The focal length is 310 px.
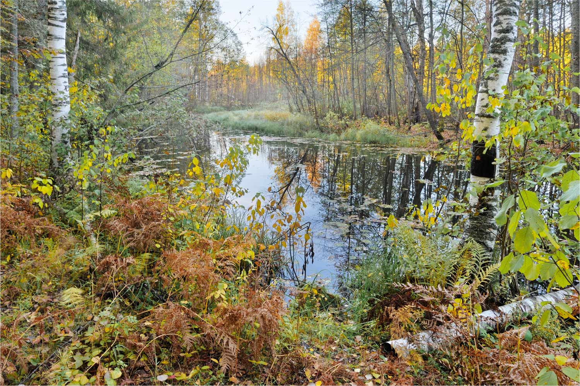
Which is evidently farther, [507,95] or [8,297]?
[507,95]

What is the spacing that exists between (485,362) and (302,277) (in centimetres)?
245

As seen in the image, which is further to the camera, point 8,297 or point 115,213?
point 115,213

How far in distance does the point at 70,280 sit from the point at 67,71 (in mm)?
3616

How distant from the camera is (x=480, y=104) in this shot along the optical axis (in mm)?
3504

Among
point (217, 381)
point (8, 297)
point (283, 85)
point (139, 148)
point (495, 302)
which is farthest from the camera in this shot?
point (283, 85)

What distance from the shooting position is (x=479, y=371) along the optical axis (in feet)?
6.83

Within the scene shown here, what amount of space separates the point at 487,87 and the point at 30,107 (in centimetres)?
628

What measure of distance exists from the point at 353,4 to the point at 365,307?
17748 mm

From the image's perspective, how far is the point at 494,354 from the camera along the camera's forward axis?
2143 mm

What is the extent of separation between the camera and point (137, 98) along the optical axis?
232 inches

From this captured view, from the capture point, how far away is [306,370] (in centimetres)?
212

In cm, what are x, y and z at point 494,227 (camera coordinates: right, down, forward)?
(231, 39, 355)

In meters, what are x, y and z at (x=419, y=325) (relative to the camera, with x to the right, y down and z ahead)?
(1.18, 1.21, 2.86)

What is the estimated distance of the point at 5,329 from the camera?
82.3 inches

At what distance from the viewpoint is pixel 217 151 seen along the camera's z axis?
13.5 metres

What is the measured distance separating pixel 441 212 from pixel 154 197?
4.81m

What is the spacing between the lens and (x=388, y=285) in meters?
3.60

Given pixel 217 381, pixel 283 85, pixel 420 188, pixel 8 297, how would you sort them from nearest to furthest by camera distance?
pixel 217 381 → pixel 8 297 → pixel 420 188 → pixel 283 85

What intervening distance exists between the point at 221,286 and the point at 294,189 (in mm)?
5605

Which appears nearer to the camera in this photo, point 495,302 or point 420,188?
point 495,302

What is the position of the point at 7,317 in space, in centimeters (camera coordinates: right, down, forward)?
(-203, 90, 225)

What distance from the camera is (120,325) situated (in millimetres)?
2232
